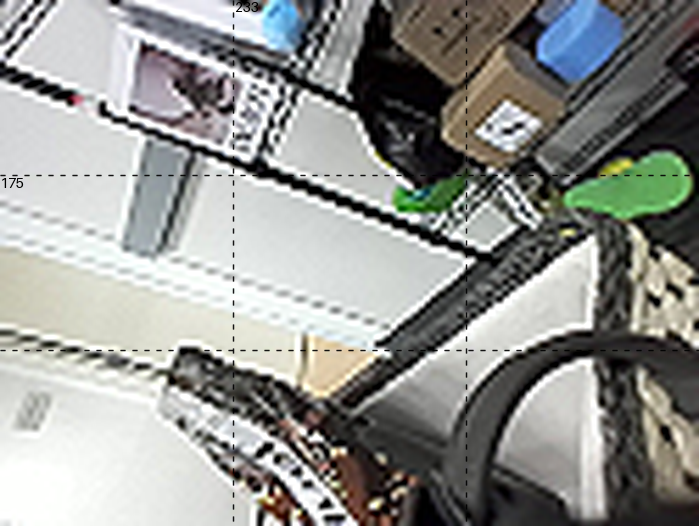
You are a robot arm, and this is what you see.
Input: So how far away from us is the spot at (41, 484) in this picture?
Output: In camera coordinates, the spot at (41, 484) has a depth of 2.54 metres.
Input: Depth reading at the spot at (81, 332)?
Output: The camera is separated from the spot at (81, 332) by 2.77 metres.
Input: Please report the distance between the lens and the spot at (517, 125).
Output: The depth of the spot at (517, 125) is 0.80 metres.
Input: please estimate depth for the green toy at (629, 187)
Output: From where the picture was taken, the green toy at (629, 187) is about 0.95 metres away.
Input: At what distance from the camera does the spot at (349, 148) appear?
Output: The camera is separated from the spot at (349, 148) by 1.37 metres.
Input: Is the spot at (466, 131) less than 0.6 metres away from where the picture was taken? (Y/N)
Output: N.
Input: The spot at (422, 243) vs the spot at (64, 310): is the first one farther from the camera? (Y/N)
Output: N.
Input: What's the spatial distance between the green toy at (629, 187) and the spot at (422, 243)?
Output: The green toy at (629, 187) and the spot at (422, 243) sit about 0.81 metres from each other.
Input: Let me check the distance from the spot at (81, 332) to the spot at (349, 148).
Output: The distance of the spot at (81, 332) from the spot at (349, 148) is about 2.15 metres.
